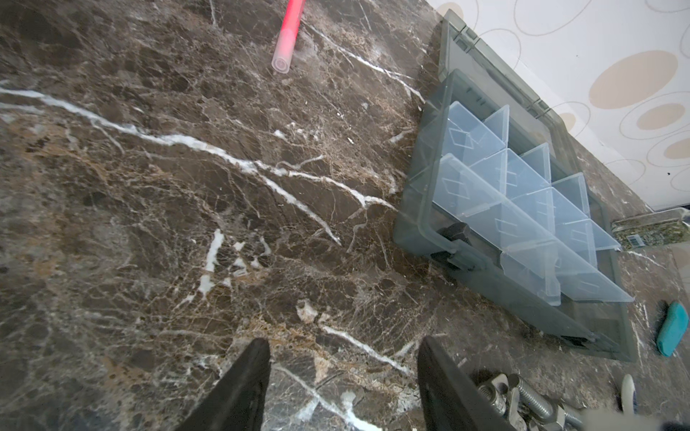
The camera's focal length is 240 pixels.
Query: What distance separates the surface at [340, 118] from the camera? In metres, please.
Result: 0.239 m
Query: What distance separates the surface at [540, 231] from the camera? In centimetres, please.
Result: 24.2 cm
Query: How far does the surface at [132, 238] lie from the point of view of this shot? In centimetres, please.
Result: 14.3 cm
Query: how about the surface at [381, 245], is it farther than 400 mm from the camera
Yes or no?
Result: no
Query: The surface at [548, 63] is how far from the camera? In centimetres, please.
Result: 45.3 cm
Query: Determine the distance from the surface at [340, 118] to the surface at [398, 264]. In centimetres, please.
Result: 14.3 cm
